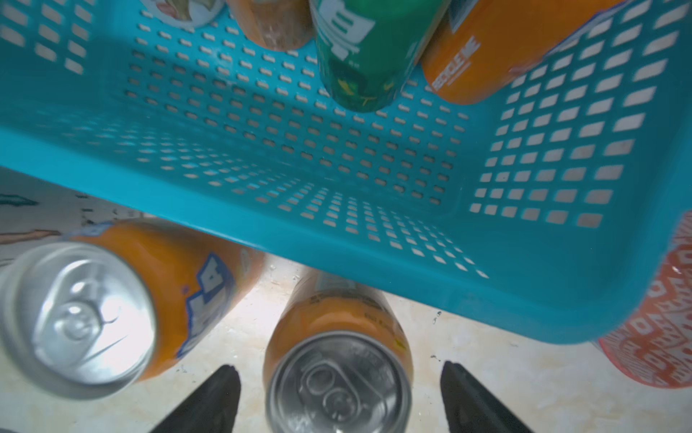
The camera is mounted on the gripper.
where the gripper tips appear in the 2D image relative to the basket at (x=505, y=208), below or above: below
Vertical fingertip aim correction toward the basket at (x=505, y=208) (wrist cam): up
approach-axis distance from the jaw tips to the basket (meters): 0.081
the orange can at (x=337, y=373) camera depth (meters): 0.088
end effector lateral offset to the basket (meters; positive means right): 0.103
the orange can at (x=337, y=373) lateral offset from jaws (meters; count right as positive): -0.002
